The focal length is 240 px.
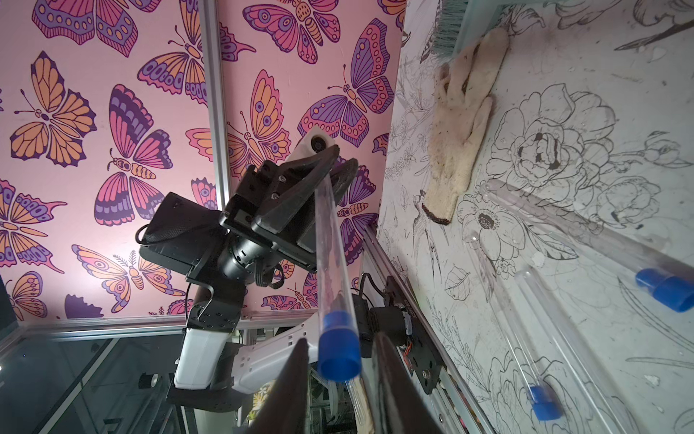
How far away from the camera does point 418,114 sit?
0.424 m

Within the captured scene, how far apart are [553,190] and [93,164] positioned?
84.1 cm

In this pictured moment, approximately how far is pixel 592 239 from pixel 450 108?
204 millimetres

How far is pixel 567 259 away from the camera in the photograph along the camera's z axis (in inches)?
7.48

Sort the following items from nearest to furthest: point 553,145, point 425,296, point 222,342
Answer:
point 553,145 < point 222,342 < point 425,296

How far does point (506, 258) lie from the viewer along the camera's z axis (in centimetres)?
24.5

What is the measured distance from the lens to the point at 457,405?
1.035ft

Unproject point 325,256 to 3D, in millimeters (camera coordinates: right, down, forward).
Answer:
(-7, 20, 119)

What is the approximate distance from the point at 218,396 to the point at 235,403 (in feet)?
0.102

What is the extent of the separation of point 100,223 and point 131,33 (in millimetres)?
424

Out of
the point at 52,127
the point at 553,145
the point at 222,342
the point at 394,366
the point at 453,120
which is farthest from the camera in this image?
the point at 52,127

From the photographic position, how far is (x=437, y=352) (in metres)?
0.359

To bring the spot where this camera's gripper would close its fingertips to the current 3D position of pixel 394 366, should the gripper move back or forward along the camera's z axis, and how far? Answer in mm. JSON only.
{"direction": "back", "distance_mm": 19}

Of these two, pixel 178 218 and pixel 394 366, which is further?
pixel 178 218

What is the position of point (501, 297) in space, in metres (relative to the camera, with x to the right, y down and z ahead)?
(0.165, 0.081, 0.249)

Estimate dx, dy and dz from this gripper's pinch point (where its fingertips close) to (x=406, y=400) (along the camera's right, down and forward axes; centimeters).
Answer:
(1.7, -0.5, -3.2)

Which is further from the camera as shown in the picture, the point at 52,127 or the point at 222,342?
the point at 52,127

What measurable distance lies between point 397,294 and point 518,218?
29.0 cm

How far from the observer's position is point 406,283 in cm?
46.2

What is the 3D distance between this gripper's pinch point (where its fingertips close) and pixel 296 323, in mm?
748

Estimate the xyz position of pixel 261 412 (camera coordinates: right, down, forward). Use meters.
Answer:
(-0.020, 0.048, 0.063)

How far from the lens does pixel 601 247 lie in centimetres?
16.8

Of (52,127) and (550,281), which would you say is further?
(52,127)

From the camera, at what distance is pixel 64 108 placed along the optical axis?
52.1 cm

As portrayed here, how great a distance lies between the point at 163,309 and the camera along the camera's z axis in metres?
0.724

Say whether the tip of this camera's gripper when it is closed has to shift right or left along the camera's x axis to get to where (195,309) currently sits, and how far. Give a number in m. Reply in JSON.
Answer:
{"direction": "left", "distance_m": 0.167}
